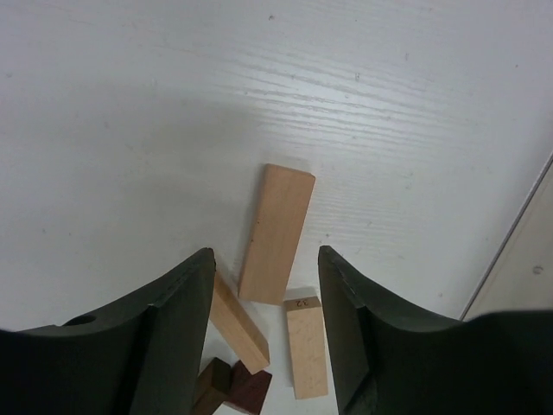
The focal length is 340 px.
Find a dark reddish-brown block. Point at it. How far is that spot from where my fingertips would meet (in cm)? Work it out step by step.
Where the fingertips would meet: at (266, 254), depth ~ 14.9 cm
Dark reddish-brown block: at (248, 388), depth ~ 24.6 cm
Forward = object depth - fingertip depth = 24.6 - 14.9 = 9.7 cm
Right of the fingertips ~ -1.7 cm
Down from the fingertips ~ 11.0 cm
Distance = sqrt(forward**2 + right**2 + down**2) = sqrt(9.7**2 + (-1.7)**2 + 11.0**2) = 14.8 cm
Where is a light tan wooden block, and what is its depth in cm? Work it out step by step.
Location: (287, 189)
Opposite edges: (261, 302), (291, 169)
Apparent size = sqrt((291 - 261)**2 + (302 - 169)**2) = 136 px
True size ~ 9.1 cm
Depth = focal length * true size / apparent size = 340 * 9.1 / 136 = 22.8 cm
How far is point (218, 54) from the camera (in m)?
0.20
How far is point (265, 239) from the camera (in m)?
0.22
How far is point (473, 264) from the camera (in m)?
0.25
